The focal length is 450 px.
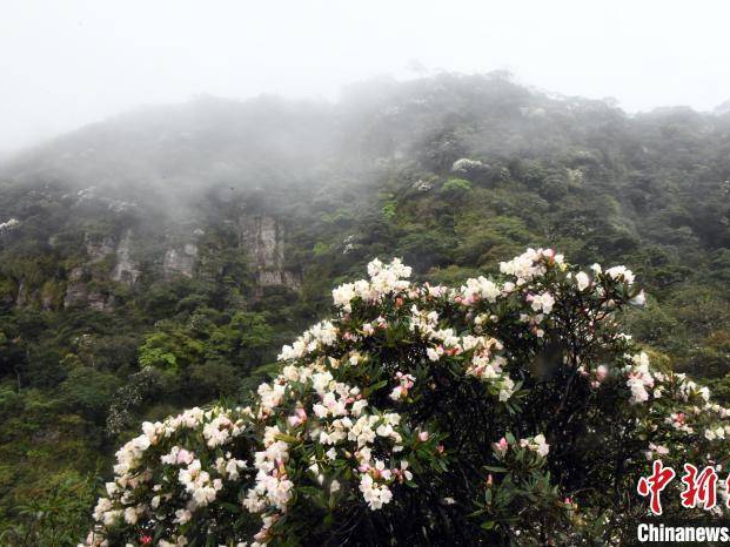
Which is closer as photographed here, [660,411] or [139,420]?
[660,411]

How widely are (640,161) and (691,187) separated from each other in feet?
17.5

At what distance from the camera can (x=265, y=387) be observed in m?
2.99

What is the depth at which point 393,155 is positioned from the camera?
34174 mm

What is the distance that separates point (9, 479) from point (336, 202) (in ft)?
66.9

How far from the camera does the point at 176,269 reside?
25418 mm

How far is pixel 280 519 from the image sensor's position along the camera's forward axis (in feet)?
6.82

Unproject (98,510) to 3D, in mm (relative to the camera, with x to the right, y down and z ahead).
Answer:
(-1539, 1368, 2630)

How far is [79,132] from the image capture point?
47.9 metres

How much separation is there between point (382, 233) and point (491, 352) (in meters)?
17.9

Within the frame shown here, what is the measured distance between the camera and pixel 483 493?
2.58 m

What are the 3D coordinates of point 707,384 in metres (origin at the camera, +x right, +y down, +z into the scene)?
(6.69, 2.17, 8.60)

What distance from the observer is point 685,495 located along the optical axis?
9.61 ft

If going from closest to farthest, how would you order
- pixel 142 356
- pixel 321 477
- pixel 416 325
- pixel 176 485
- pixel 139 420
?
1. pixel 321 477
2. pixel 176 485
3. pixel 416 325
4. pixel 139 420
5. pixel 142 356

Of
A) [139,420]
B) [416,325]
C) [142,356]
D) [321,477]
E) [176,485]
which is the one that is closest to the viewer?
[321,477]

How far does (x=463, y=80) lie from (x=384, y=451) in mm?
51307

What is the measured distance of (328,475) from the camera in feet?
6.83

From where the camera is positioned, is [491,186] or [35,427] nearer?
[35,427]

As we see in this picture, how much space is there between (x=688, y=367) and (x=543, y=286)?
8682 mm

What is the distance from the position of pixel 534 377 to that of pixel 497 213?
62.8ft

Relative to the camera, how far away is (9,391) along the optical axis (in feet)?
53.1

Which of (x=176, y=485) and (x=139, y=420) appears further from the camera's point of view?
(x=139, y=420)

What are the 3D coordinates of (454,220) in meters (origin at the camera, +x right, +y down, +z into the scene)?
(4.38, -2.62, 21.83)
